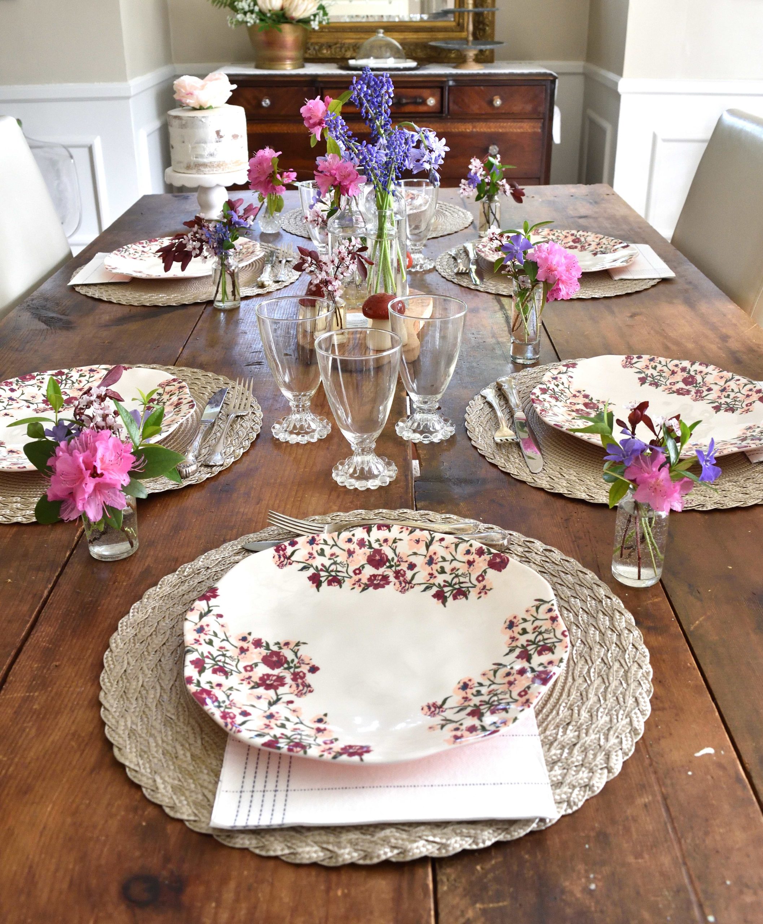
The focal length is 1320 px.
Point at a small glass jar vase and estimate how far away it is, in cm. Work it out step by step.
Pixel: (638, 543)
Edges: (633, 489), (638, 586)
Size in the image = sqrt((638 - 633)^2 + (586 - 489)^2) = 97 px
Real size ≈ 7.9 cm
Depth = focal length * real size / size in the image = 1320 * 7.9 / 97 = 107.5 cm
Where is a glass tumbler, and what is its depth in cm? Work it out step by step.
Pixel: (361, 398)
Edges: (356, 328), (365, 489)
Size in the image = sqrt((365 - 356)^2 + (489 - 328)^2) = 161 px
Real size ≈ 14.4 cm
Depth = focal length * real size / size in the image = 1320 * 14.4 / 161 = 118.1 cm
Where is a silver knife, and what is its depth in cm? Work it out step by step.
Pixel: (522, 426)
Edges: (504, 375), (537, 471)
Size in the image = sqrt((537 - 504)^2 + (471 - 375)^2) = 102 px
Real size ≈ 10.1 cm
Depth = focal length * real size / size in the image = 1320 * 10.1 / 102 = 130.7 cm
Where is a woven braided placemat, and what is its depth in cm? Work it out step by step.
Pixel: (197, 743)
Edges: (104, 721), (648, 698)
Size in the image = sqrt((648 - 104)^2 + (721 - 698)^2) = 544 px
Real size ≈ 38.4 cm
Depth = focal length * real size / size in the image = 1320 * 38.4 / 544 = 93.2 cm
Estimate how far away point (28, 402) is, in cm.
137.1
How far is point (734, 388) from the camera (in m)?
1.343
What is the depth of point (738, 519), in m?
1.158
